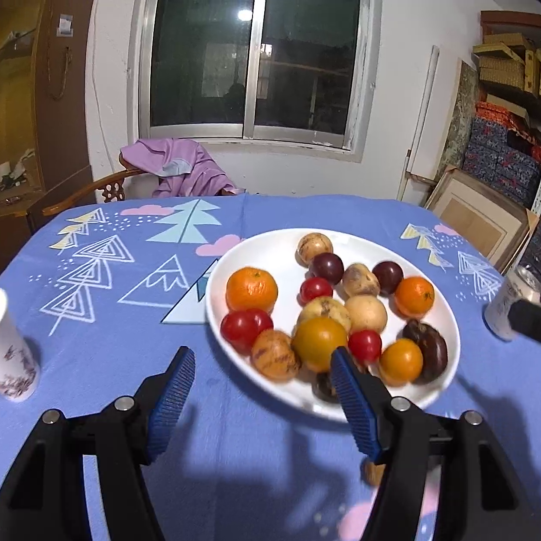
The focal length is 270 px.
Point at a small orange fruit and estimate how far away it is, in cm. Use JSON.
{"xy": [252, 288], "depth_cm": 22.7}
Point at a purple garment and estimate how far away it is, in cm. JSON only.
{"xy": [185, 166], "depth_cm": 86.7}
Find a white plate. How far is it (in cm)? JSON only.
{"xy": [269, 251], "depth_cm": 31.4}
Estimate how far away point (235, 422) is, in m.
0.175
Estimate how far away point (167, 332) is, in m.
0.234
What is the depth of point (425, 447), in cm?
5.2
